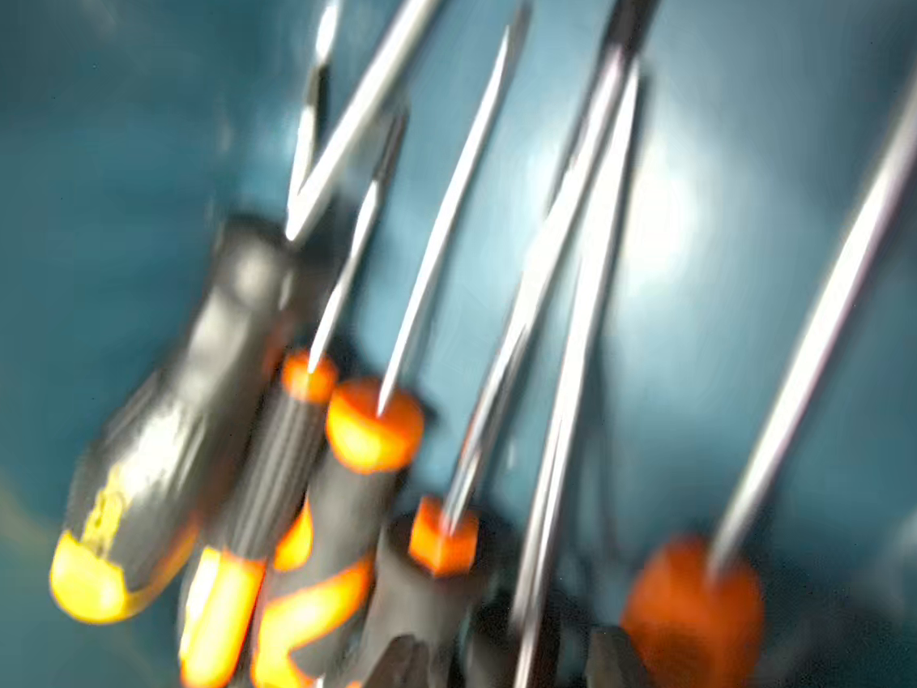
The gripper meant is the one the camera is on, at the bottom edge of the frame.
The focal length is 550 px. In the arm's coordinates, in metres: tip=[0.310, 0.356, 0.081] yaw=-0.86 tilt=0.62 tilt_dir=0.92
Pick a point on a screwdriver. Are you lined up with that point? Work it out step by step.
Screwdriver: at (322, 568)
Spot straight below the gripper: (538, 654)
Offset right in the picture: about -0.046 m
Offset up in the picture: about 0.014 m
Picture right, in the arm's axes = (cos(yaw), sin(yaw)) = (cos(-0.86), sin(-0.86)) = (0.652, -0.758)
Picture up, in the arm's axes = (-sin(yaw), cos(yaw)) = (0.758, 0.652)
Move = offset right * picture right + offset up * picture up = -0.046 * (0.652, -0.758) + 0.014 * (0.758, 0.652) = (-0.019, 0.044) m
Target = tip + move = (0.310, 0.356) + (-0.019, 0.044) = (0.291, 0.400) m
Distance to move = sqrt((-0.019)^2 + 0.044^2) = 0.048 m
Lined up (within 0.02 m)? 0.048 >= 0.02, so no
